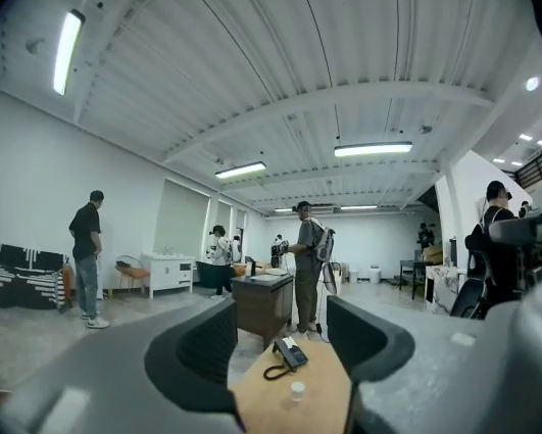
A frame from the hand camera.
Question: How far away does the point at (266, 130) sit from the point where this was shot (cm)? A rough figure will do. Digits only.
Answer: 221

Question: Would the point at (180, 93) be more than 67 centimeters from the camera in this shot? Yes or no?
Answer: yes

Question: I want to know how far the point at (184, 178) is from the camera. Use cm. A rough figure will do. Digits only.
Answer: 357

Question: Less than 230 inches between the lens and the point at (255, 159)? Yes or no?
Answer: yes

